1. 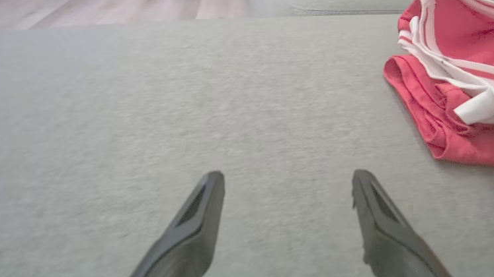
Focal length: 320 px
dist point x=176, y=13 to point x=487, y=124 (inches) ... 66.4
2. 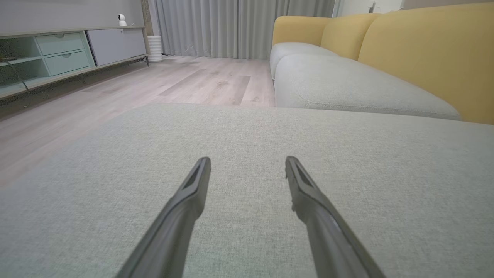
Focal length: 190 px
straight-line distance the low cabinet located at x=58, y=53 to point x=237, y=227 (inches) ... 82.5
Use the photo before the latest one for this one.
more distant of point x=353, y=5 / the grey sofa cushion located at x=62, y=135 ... point x=353, y=5
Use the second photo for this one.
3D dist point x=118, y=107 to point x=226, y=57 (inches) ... 101.0
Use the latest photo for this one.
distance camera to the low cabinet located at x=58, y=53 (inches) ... 55.6
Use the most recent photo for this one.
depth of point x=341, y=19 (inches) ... 73.2
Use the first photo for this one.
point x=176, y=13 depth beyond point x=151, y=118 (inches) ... 56.9
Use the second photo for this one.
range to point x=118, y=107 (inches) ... 53.2
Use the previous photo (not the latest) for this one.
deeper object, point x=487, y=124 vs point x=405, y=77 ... point x=405, y=77
